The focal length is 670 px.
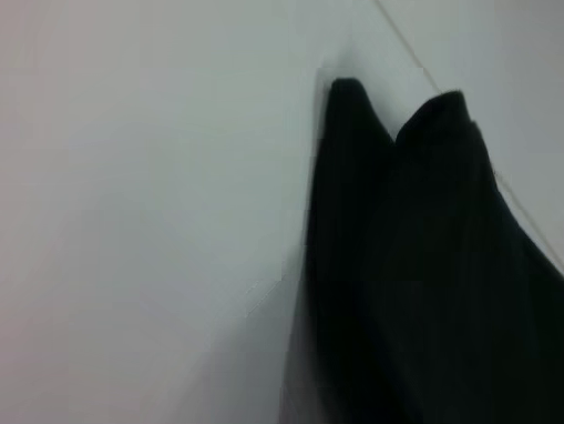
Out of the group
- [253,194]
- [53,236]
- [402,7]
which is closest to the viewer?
[53,236]

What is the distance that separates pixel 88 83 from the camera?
0.18 m

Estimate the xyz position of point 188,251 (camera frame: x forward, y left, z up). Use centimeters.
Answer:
(19.4, 2.7, -1.1)

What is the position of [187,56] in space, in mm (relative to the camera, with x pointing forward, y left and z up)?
(217, 30, 50)

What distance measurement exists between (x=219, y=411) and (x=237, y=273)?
0.04m

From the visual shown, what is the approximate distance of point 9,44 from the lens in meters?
0.16

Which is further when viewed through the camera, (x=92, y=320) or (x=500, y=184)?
(x=500, y=184)

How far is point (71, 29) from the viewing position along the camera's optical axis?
0.18 metres

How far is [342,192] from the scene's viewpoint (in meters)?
0.26

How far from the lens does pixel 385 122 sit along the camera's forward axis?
31.7cm

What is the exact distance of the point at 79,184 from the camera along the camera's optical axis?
0.557 ft

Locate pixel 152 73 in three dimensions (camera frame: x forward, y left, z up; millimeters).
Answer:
(202, 39, 42)

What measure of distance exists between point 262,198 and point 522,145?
0.31 m

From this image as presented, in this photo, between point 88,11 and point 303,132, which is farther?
point 303,132

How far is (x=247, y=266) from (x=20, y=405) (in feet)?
0.28

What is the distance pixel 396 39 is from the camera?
35.7cm

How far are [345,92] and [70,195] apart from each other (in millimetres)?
151

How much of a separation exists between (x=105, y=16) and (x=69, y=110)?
3.6cm

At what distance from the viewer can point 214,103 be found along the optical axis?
0.727 ft

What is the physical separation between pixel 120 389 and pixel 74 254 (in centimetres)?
3.4

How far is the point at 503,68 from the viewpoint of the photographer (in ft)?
1.62

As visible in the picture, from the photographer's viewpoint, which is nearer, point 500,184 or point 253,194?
point 253,194

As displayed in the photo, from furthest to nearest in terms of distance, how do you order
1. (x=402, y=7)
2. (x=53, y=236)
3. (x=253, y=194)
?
(x=402, y=7)
(x=253, y=194)
(x=53, y=236)
